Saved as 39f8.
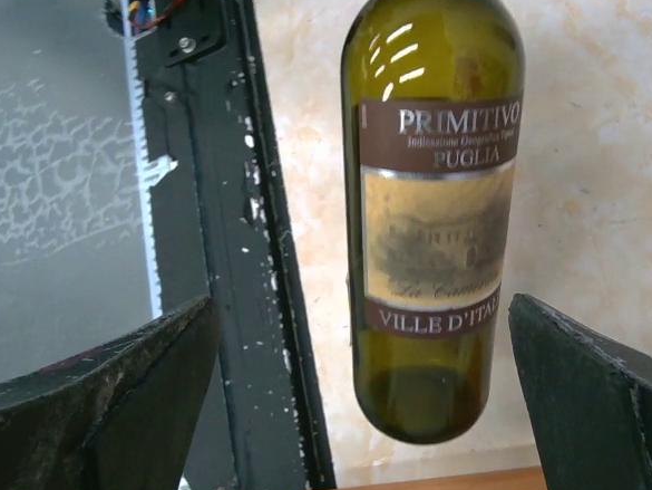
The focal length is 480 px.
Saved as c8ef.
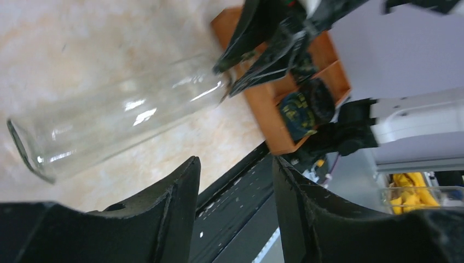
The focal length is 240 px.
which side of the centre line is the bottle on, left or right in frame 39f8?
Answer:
right
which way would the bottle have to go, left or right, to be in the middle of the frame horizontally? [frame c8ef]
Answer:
right
